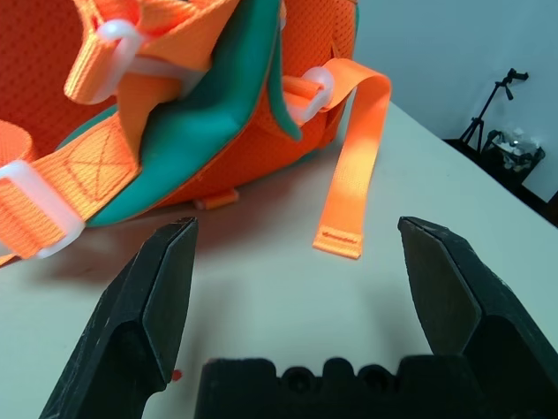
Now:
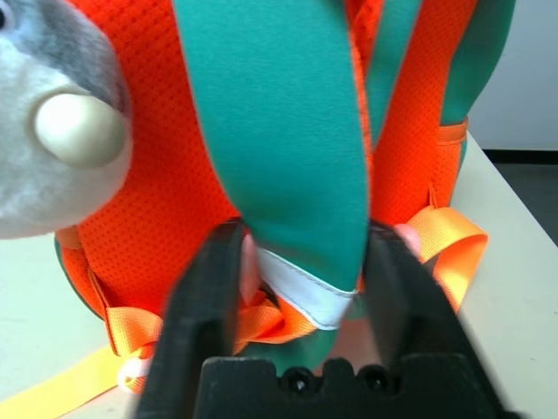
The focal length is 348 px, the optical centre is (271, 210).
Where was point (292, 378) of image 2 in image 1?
on the gripper
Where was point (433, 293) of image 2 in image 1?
on the gripper
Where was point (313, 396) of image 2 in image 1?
on the gripper
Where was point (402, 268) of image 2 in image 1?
on the gripper
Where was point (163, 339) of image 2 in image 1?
on the gripper
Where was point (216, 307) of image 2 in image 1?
on the gripper
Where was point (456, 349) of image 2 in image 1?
on the gripper
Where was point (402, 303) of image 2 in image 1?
on the gripper
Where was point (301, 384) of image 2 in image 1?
on the gripper
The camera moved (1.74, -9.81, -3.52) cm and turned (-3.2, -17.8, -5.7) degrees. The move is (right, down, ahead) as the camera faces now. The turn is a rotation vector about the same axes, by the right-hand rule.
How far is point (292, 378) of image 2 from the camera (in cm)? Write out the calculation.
Match in image 1: it moves with the camera, so can't triangulate
Estimated depth ≈ 6.5 cm
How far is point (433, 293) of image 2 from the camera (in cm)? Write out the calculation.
Match in image 1: it moves with the camera, so can't triangulate
Estimated depth ≈ 8.5 cm
